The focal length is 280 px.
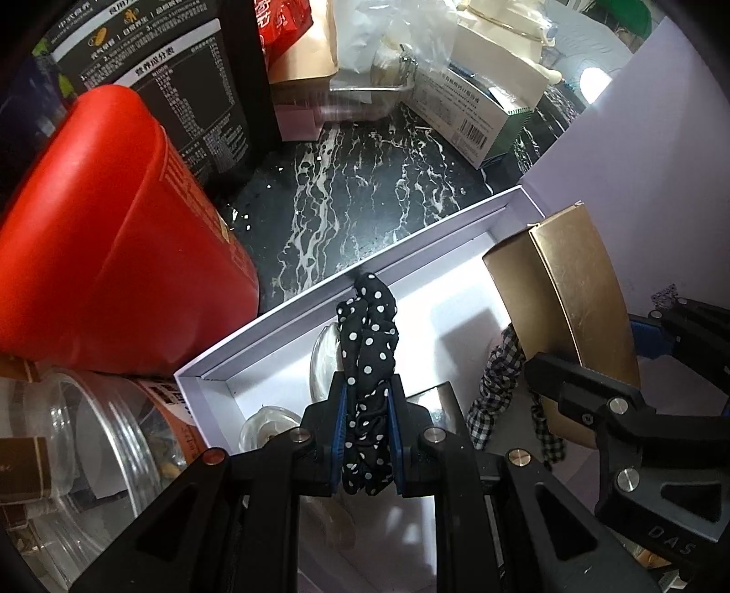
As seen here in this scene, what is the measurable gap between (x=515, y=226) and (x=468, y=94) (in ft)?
0.377

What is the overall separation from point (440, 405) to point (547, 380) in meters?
0.057

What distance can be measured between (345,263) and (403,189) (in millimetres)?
78

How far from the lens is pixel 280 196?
0.640 feet

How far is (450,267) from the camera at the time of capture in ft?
0.602

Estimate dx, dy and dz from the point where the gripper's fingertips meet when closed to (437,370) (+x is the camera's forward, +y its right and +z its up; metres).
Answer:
(0.036, 0.046, -0.004)

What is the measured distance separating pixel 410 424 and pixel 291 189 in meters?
0.185

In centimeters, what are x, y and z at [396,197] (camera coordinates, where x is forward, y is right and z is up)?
(20.0, 2.5, 8.4)

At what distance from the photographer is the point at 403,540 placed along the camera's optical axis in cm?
13.7

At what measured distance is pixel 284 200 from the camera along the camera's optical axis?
19.5 centimetres

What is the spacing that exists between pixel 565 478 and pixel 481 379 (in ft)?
0.415

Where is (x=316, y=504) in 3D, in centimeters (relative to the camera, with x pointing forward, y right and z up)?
(11.2, -2.3, -9.7)

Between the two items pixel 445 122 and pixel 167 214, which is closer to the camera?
pixel 167 214

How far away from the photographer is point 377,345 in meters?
0.108

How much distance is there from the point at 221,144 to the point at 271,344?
13.3 cm

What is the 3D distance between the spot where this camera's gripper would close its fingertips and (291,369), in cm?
5.3

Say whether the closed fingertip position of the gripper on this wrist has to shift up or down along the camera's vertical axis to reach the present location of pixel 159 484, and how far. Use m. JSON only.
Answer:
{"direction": "down", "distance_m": 0.026}

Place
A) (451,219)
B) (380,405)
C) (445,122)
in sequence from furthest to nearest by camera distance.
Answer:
(445,122) > (451,219) > (380,405)

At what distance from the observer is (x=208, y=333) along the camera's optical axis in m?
0.118

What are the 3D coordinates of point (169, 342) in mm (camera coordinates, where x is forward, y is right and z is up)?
(94, -80, -14)

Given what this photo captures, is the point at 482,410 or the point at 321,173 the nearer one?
the point at 482,410

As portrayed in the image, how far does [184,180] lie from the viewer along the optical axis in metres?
0.076

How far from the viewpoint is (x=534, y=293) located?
8.9cm

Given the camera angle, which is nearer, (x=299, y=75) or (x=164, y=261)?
(x=164, y=261)

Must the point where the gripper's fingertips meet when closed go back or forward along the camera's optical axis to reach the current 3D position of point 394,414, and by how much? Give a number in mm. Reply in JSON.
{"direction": "back", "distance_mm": 39}

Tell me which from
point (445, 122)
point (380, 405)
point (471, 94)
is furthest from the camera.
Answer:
point (445, 122)

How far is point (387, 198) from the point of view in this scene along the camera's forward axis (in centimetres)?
19.9
